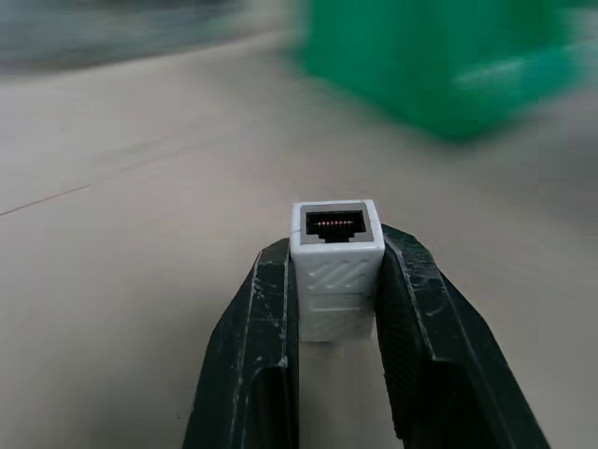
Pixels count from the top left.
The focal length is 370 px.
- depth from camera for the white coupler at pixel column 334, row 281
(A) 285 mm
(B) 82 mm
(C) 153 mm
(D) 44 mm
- B
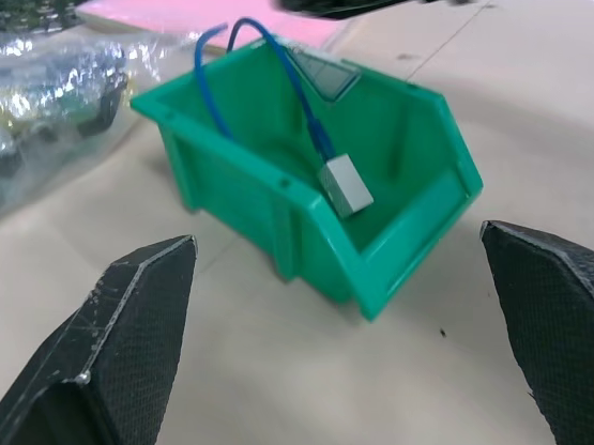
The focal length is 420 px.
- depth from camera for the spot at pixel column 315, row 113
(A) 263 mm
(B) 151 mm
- A
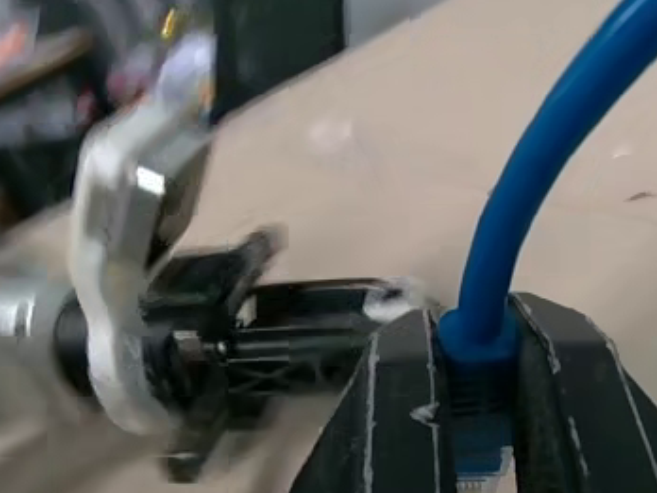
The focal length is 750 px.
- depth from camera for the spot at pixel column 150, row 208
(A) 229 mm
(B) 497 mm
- A
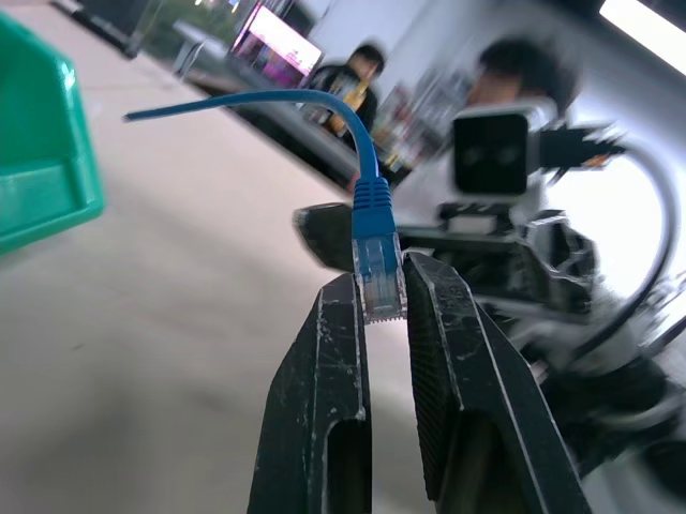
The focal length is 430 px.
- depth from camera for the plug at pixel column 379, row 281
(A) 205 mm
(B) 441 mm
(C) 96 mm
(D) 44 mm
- C
